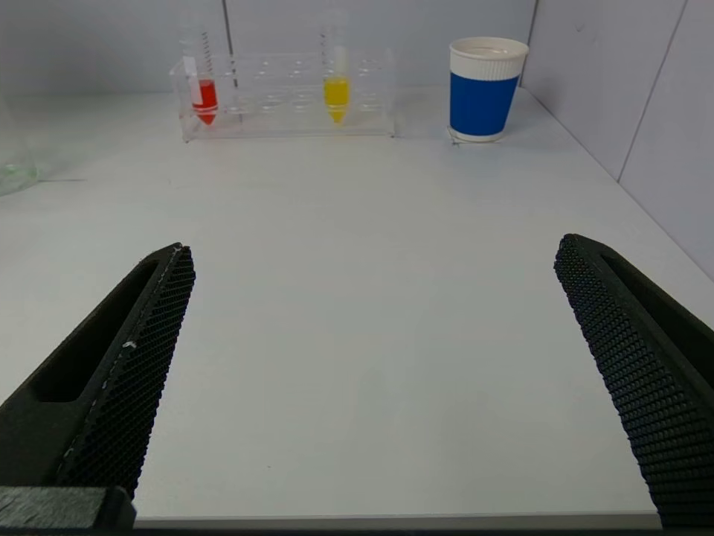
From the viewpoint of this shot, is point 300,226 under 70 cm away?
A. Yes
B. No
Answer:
A. Yes
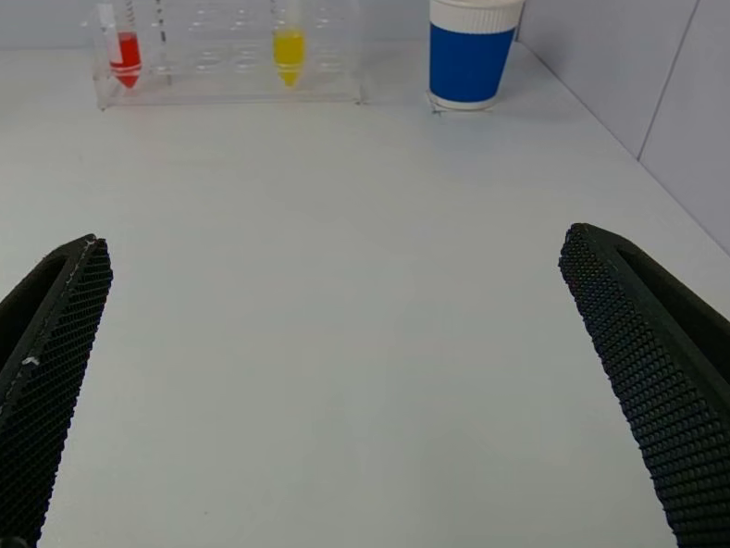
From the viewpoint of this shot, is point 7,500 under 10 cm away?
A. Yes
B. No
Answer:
A. Yes
